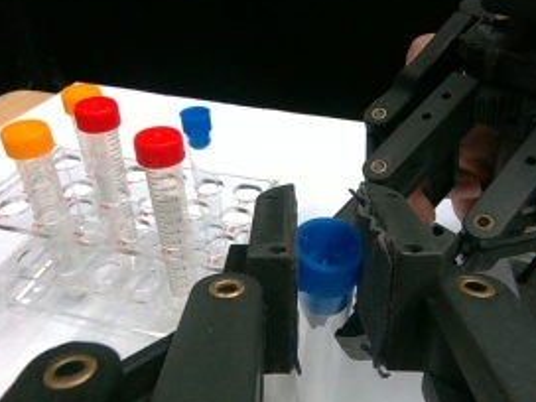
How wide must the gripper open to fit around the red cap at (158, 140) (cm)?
Approximately 2.0 cm.

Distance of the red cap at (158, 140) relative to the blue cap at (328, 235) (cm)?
Around 11.4 cm, point to point.

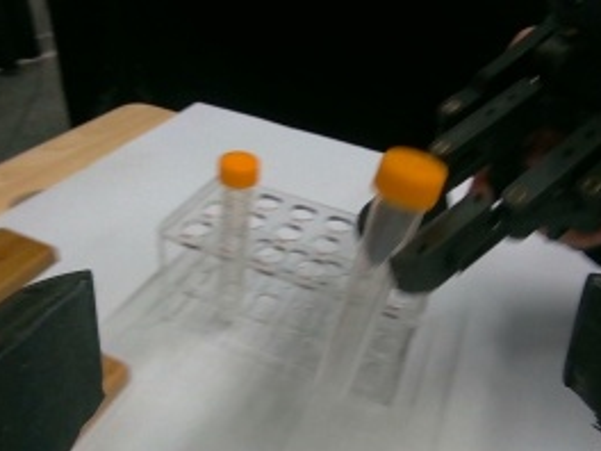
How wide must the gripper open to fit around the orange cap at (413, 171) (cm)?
Approximately 2.0 cm.

